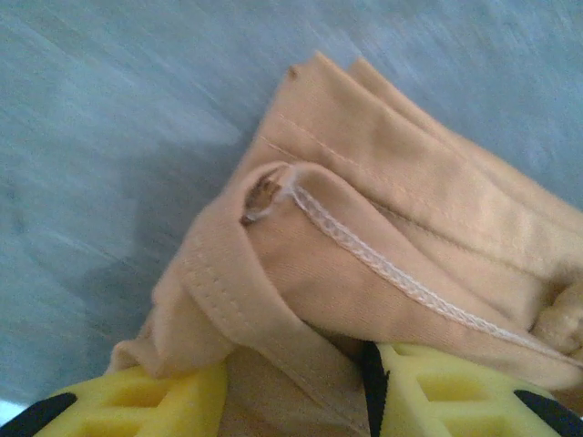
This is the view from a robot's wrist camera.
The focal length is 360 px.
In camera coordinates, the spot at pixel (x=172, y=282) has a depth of 0.076 m.
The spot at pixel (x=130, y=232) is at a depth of 0.093 m.
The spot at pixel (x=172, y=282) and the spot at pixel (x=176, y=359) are 0.016 m apart.
